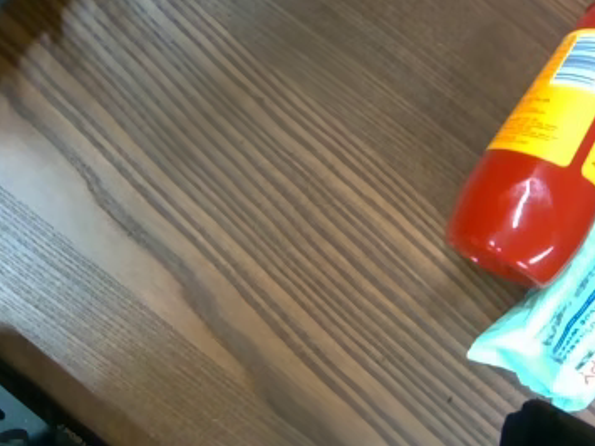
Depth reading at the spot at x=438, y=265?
31.6 cm.
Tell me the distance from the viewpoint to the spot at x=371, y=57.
30.8 cm.
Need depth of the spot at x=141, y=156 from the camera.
30.9 cm.
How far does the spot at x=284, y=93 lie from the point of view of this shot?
30.8 cm.
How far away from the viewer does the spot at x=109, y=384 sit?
31.8 cm.
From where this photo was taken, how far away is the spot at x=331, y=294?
31.6 cm.
